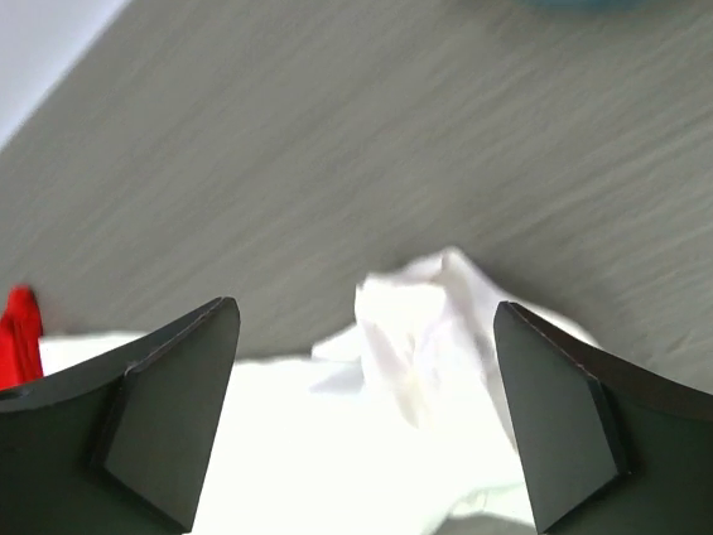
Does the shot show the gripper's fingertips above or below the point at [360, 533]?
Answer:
above
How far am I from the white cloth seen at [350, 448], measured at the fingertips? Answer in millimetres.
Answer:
219
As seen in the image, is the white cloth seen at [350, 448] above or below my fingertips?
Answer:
below
